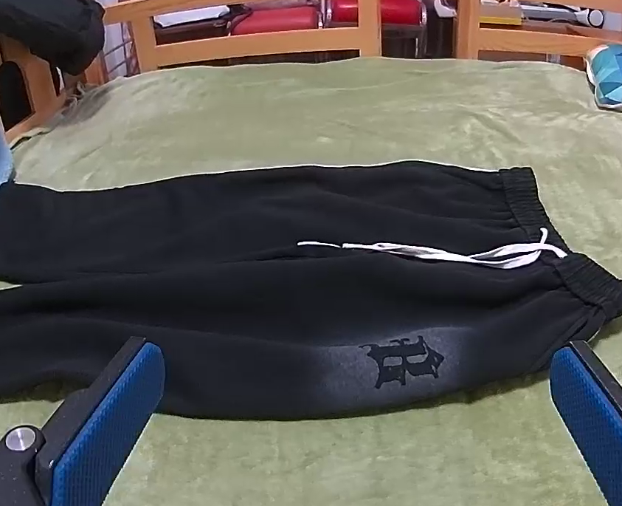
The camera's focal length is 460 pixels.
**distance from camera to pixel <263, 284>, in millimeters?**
Estimated at 489 mm.

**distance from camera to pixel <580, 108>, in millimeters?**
Estimated at 924 mm.

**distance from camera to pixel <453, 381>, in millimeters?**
Estimated at 390 mm.

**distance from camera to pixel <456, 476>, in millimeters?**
Estimated at 340 mm.

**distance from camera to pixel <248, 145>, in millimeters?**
Estimated at 862 mm.

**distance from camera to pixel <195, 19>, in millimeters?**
Estimated at 1883 mm.

